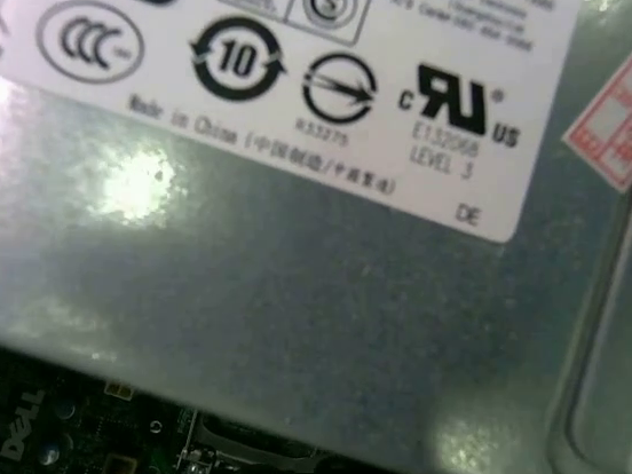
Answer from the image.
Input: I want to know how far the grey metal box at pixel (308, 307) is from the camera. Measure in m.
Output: 0.034 meters
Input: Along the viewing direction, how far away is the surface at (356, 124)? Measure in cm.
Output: 3.6 centimeters
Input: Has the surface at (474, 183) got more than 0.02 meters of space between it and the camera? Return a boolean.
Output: True
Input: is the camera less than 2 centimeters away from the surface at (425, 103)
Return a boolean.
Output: False
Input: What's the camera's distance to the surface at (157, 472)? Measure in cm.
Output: 16.7 centimeters
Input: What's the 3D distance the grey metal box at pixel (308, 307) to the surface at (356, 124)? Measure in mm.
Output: 15 millimeters
